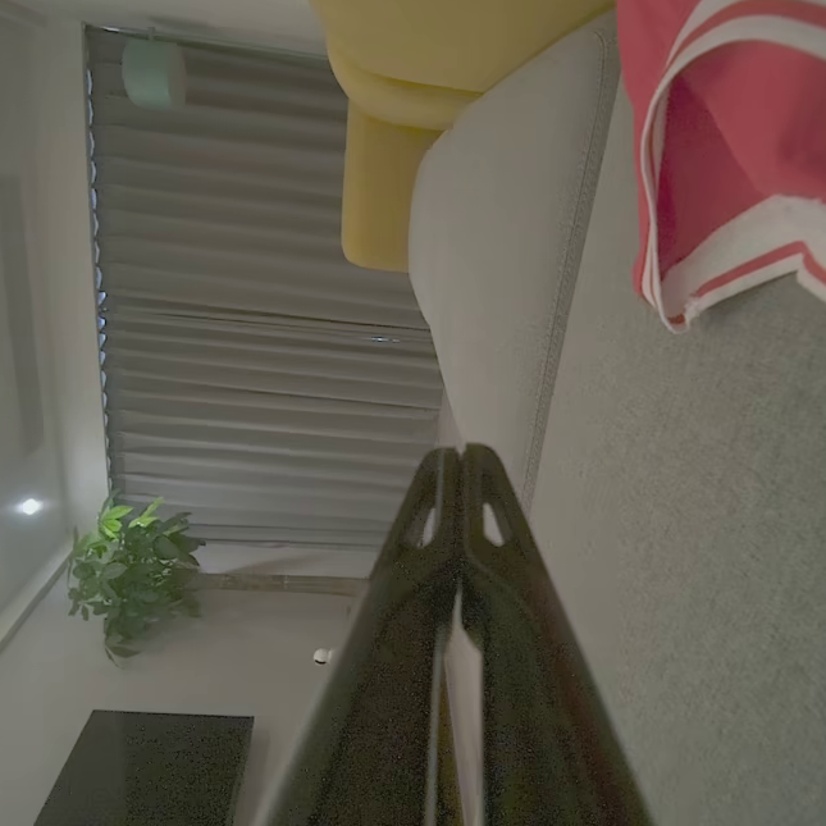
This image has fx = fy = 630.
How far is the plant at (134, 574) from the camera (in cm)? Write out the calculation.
True span ~ 70.9 cm
Edges: (130, 655), (138, 515)
Span in the image = sqrt((138 - 130)**2 + (655 - 515)**2) = 140 px
Distance = focal length * true span / span in the image = 630 * 70.9 / 140 = 319.1 cm
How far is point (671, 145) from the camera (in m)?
0.18
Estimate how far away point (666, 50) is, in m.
0.17
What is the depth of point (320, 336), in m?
3.72
